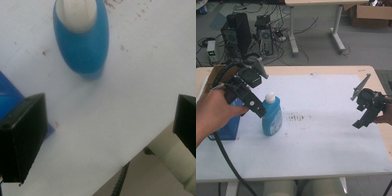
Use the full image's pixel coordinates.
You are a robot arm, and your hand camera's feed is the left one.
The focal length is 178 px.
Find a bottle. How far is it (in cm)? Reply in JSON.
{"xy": [81, 37], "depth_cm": 15.1}
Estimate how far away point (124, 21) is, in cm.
32.0
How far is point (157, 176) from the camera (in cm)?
105.9
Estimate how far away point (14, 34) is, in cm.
32.9
